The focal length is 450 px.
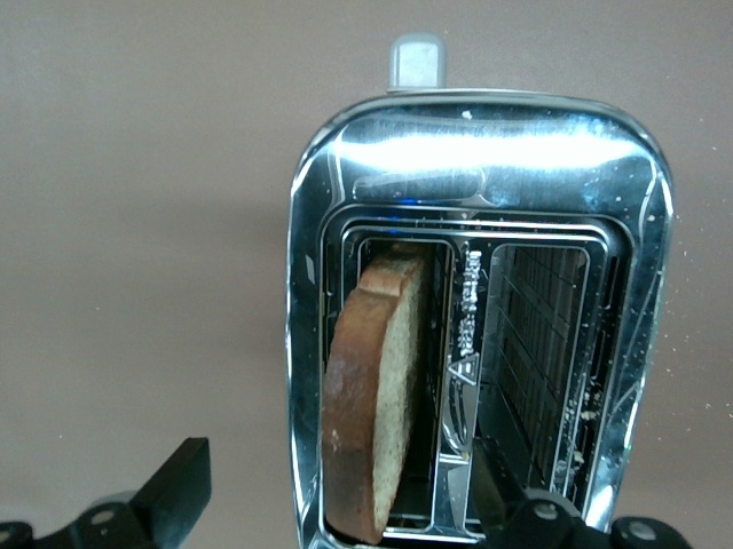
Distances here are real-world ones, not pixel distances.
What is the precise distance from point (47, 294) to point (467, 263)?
392mm

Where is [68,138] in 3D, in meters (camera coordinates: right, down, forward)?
(-0.243, -0.113, 0.353)

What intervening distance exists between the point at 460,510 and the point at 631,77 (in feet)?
1.015

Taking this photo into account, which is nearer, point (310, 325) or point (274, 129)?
point (310, 325)

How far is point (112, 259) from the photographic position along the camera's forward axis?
378 millimetres

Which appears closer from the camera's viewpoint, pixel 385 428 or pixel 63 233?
pixel 385 428

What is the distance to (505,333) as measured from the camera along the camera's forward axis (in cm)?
29.3

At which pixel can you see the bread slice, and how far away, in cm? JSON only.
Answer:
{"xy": [372, 395], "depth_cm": 14.5}

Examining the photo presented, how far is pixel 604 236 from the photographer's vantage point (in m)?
0.166

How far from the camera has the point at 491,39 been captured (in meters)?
0.313

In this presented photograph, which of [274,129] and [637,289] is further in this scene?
[274,129]

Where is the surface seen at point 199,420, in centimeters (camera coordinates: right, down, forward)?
(-16.0, 13.2, 41.4)

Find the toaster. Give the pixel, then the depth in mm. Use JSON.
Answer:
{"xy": [475, 154], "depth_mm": 161}

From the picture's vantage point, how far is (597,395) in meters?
0.183

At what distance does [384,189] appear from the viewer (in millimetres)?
167

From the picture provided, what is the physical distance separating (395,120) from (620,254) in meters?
0.099

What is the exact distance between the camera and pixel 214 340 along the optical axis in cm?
39.1

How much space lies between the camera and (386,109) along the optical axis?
0.163 metres

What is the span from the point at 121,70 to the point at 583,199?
1.134 ft
